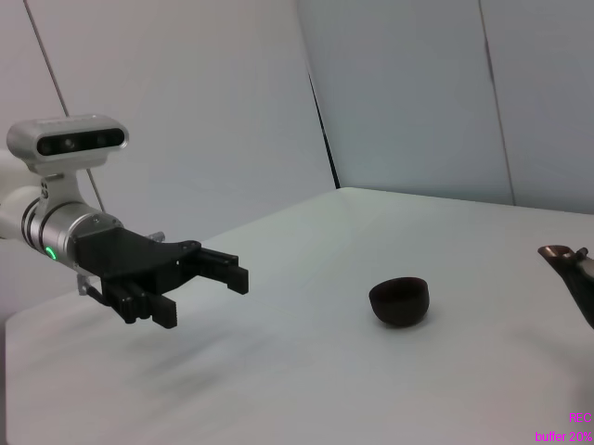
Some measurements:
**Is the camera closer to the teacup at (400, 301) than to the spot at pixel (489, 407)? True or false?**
false

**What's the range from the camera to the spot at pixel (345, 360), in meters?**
approx. 0.454 m

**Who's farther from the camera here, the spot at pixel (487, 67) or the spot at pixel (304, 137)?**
the spot at pixel (304, 137)

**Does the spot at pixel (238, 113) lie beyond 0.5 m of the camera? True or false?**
true

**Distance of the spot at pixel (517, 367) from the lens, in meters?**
approx. 0.390 m

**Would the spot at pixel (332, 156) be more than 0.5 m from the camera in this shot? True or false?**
true

